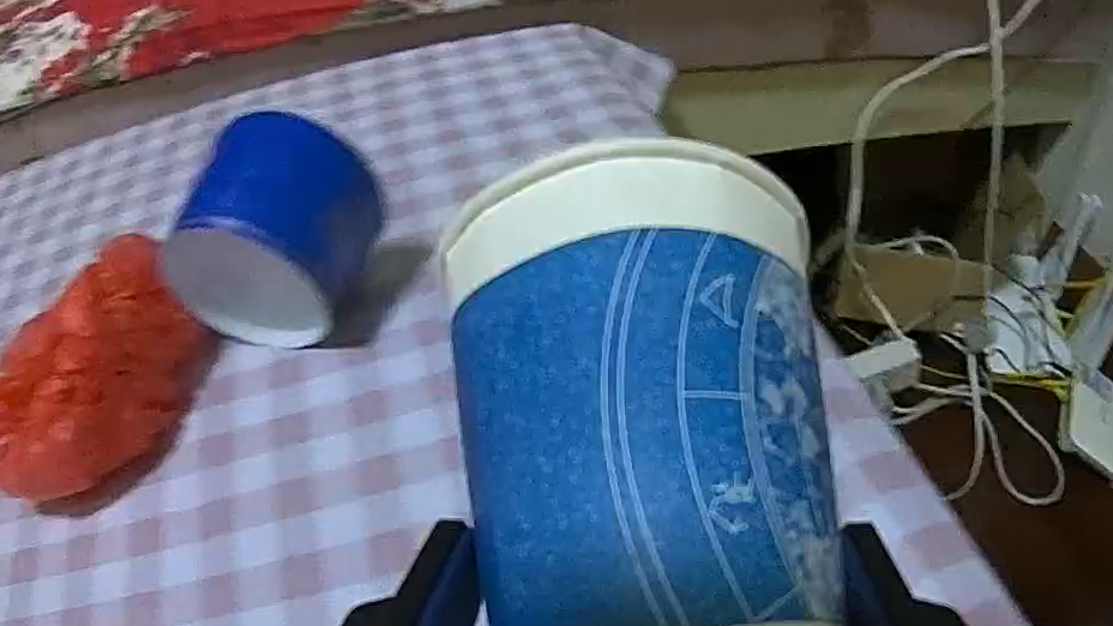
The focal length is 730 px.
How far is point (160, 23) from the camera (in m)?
0.405
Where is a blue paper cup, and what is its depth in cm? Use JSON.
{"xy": [639, 384], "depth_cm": 9.8}
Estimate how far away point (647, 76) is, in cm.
53.1
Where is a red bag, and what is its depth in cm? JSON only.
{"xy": [100, 373], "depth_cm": 19.6}
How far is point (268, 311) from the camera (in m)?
0.239
